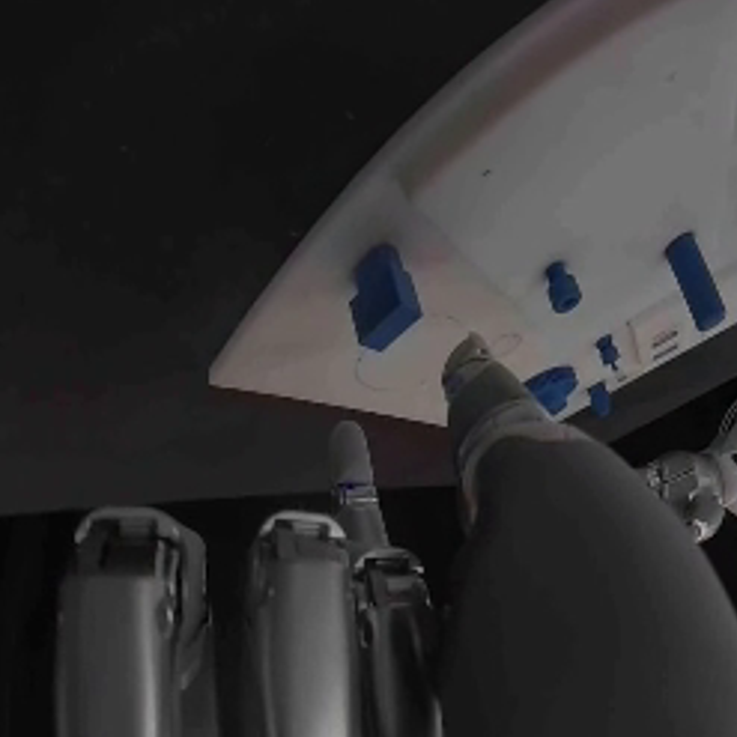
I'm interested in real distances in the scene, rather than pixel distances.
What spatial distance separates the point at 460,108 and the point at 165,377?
149 millimetres

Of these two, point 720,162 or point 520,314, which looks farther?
point 520,314

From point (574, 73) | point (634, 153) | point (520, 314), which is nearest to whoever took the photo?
point (574, 73)

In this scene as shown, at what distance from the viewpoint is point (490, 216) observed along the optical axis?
12.8 centimetres

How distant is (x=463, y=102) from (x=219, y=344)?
0.400 feet

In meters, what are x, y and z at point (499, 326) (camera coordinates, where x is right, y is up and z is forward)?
(0.073, 0.021, 0.219)

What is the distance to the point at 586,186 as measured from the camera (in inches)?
4.84

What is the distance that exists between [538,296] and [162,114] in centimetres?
15.5

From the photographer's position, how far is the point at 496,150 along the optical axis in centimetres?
10.7

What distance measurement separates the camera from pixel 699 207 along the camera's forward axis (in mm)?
137

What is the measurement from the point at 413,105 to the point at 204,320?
0.329ft

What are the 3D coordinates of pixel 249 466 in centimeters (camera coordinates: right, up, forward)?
(-8.7, -5.3, 28.1)

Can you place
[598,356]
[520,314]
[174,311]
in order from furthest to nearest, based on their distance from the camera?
1. [598,356]
2. [520,314]
3. [174,311]

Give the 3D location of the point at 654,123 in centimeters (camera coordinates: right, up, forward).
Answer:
(8.5, 6.9, 10.2)

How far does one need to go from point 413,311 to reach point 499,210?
0.131ft

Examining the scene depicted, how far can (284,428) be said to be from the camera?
25.5cm

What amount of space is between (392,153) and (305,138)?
26 mm

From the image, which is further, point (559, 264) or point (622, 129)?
point (559, 264)

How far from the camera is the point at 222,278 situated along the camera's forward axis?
5.78 inches

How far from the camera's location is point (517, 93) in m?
0.10

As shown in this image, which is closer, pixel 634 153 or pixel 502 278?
pixel 634 153

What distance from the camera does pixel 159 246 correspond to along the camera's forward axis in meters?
0.13

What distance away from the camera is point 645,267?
17.0 centimetres
